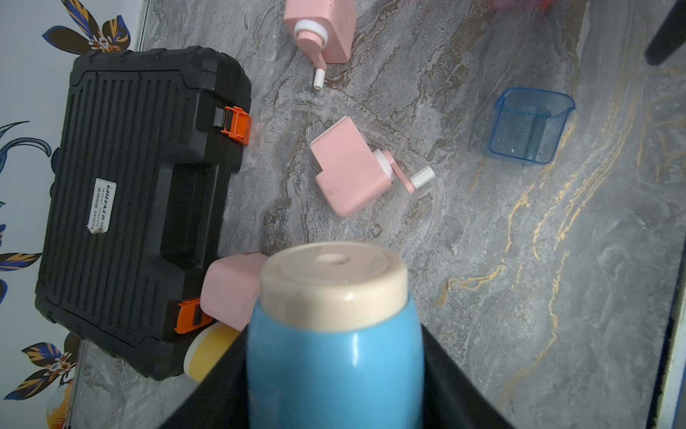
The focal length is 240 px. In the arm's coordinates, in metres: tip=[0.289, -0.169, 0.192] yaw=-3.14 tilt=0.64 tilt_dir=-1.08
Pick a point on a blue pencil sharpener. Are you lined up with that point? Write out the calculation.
Blue pencil sharpener: at (334, 353)
Going straight down, the gripper lands at: (338, 338)
Error right in the image ≈ 0.011 m
Error up in the image ≈ 0.013 m (measured parallel to the ground, though from here the point appears below the landing spot)
Image right, in the arm's axes = (cos(yaw), sin(yaw)) = (cos(-3.14), sin(-3.14)) = (-1.000, -0.002)
Image up, in the arm's axes = (-sin(yaw), cos(yaw)) = (0.002, -1.000)
Move = error right * image right + error up * image up = 0.011 * (-1.000, -0.002) + 0.013 * (0.002, -1.000) = (-0.011, -0.013) m
Goal = tip + move = (0.289, -0.169) + (-0.011, -0.013) = (0.278, -0.182) m
Distance to move = sqrt((-0.011)^2 + (-0.013)^2) = 0.017 m
Lined up (within 0.02 m)? 0.017 < 0.02, so yes
